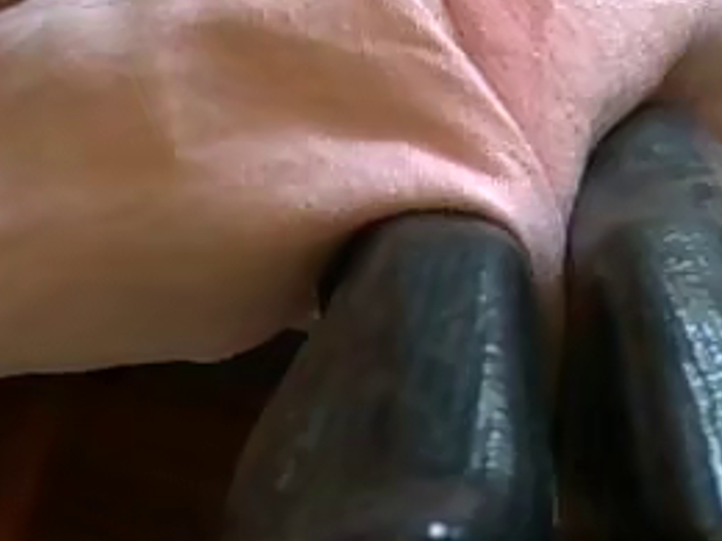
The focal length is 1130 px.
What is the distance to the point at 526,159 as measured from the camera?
0.073 m

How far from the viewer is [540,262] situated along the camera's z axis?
0.224ft

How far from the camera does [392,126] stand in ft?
0.252

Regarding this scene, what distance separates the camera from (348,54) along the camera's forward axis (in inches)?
3.24

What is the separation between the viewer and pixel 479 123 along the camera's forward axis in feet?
0.244

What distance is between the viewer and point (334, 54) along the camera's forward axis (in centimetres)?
8.3

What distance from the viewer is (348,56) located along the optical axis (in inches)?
3.23

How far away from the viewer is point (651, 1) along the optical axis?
0.278ft
